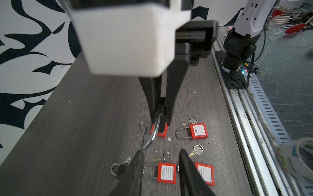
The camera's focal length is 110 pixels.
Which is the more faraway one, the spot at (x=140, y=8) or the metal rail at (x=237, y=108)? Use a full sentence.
In this photo, of the spot at (x=140, y=8) and the metal rail at (x=237, y=108), the more distant one is the metal rail at (x=237, y=108).
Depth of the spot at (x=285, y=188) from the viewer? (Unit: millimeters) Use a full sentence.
The spot at (x=285, y=188) sits 249 mm from the camera.
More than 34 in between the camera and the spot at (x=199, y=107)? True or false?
false
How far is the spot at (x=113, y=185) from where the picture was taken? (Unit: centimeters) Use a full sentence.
Relative to the camera, the spot at (x=113, y=185) sits at a depth of 28.4 cm.
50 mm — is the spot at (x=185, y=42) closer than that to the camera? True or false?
false
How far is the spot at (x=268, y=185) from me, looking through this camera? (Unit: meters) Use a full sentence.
From the lens, the spot at (x=268, y=185) is about 0.256 m away.
